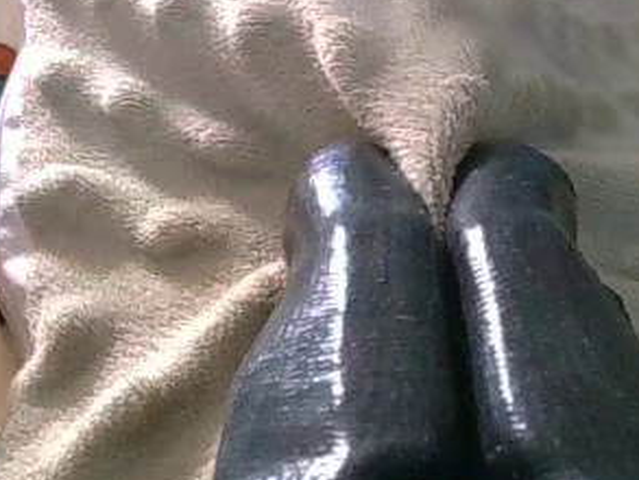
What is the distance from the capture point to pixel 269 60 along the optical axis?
0.116 m

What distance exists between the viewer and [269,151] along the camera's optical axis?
0.117m

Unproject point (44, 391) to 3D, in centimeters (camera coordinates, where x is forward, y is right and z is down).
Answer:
(10.8, -3.2, 1.8)

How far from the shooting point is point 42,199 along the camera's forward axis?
125 millimetres

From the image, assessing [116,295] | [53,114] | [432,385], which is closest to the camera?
[432,385]

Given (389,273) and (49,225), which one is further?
(49,225)

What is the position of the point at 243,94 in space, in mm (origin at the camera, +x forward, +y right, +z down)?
(119, -10, -20)

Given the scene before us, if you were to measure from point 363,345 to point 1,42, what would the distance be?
0.442ft

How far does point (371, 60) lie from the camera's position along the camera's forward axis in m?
0.105

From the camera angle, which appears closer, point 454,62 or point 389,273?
point 389,273

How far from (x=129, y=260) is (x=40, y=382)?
1.9 cm

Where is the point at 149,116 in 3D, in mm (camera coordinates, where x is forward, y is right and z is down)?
(126, -24, -18)

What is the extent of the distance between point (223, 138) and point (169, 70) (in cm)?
1.7

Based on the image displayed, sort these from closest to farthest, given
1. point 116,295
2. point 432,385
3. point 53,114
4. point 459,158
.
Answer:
1. point 432,385
2. point 459,158
3. point 116,295
4. point 53,114

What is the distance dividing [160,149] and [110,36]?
0.025m

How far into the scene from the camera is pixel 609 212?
10.6 cm

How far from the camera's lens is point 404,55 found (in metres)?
0.104

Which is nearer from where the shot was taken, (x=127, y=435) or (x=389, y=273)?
(x=389, y=273)

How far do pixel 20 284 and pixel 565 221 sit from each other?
0.249ft

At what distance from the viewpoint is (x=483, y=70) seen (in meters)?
0.101

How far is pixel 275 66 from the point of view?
11.5 centimetres

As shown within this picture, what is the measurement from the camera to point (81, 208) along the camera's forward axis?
0.404 ft
